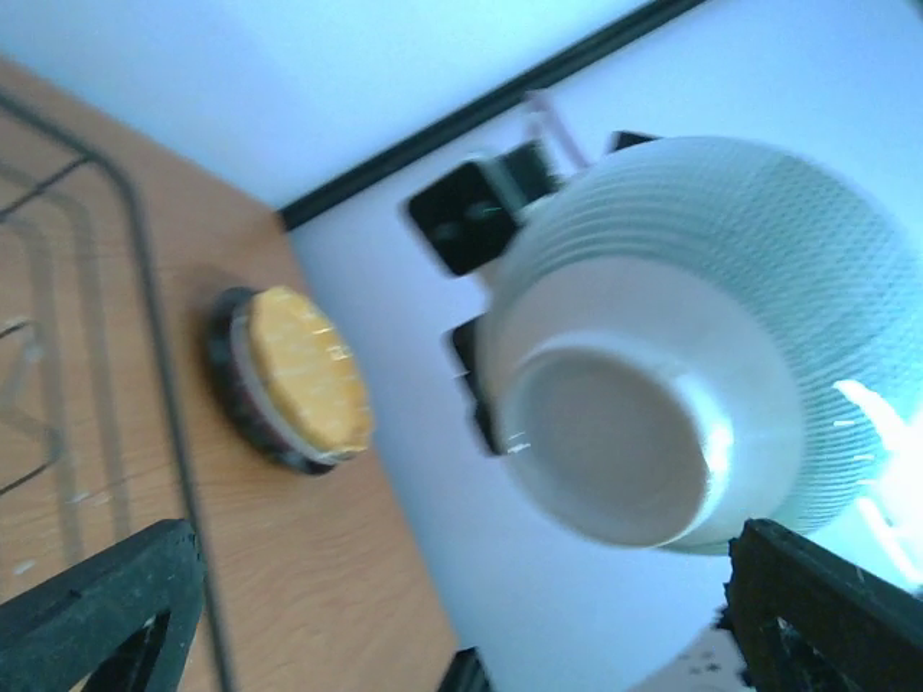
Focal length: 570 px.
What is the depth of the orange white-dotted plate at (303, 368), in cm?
59.2
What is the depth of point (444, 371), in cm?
85.7
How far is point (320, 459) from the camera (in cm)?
55.6
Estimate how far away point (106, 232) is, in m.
0.494
